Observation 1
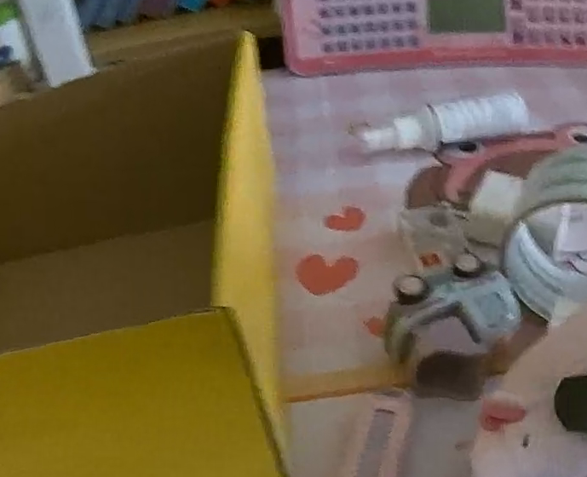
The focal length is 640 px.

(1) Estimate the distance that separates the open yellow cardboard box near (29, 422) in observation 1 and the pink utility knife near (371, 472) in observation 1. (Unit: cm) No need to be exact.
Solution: 13 cm
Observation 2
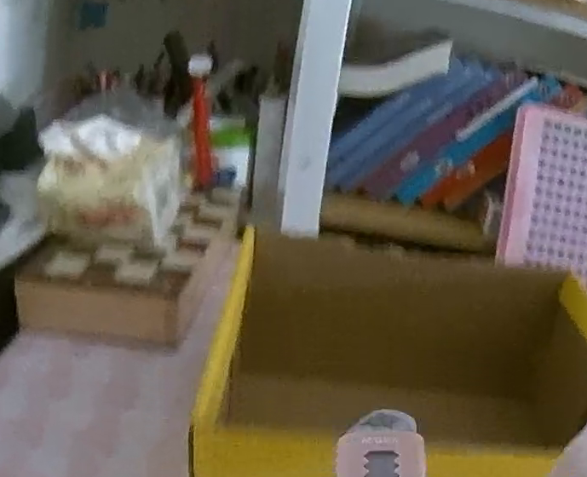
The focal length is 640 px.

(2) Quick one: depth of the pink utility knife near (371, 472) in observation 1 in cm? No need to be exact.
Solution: 23 cm
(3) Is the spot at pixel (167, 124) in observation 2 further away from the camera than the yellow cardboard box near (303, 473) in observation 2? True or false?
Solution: True
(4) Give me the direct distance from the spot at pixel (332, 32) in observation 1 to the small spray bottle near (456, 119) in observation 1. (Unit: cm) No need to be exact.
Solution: 18 cm
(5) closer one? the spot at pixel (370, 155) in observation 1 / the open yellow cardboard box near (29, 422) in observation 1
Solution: The open yellow cardboard box near (29, 422) in observation 1
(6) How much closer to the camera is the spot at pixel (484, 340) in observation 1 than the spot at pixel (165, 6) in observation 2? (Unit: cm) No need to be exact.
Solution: 66 cm
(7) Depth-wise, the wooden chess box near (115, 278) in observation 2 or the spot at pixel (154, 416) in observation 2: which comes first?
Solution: The spot at pixel (154, 416) in observation 2
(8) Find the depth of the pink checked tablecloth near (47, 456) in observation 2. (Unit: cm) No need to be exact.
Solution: 37 cm
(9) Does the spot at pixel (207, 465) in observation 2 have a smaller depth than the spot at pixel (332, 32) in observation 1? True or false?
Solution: True
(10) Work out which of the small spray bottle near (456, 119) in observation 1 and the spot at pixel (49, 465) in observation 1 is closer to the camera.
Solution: The spot at pixel (49, 465) in observation 1
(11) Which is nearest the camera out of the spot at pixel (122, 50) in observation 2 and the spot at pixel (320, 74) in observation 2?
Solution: The spot at pixel (320, 74) in observation 2
